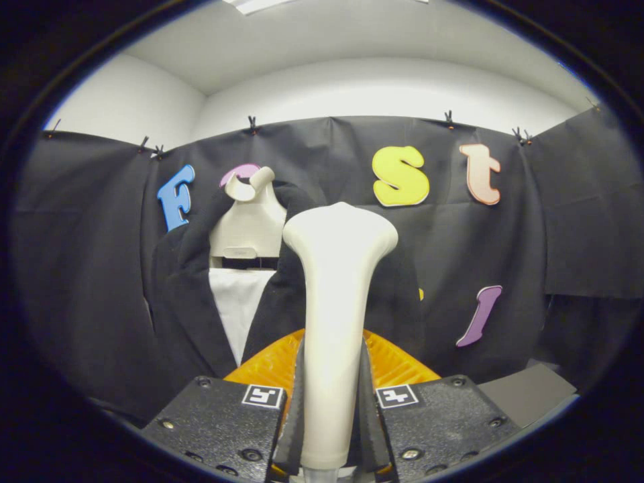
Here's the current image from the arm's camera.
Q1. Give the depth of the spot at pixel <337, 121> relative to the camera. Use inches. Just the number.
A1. 28.2

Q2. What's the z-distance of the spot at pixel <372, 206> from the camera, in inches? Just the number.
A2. 26.8

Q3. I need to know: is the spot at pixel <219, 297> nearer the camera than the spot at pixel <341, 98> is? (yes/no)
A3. Yes.

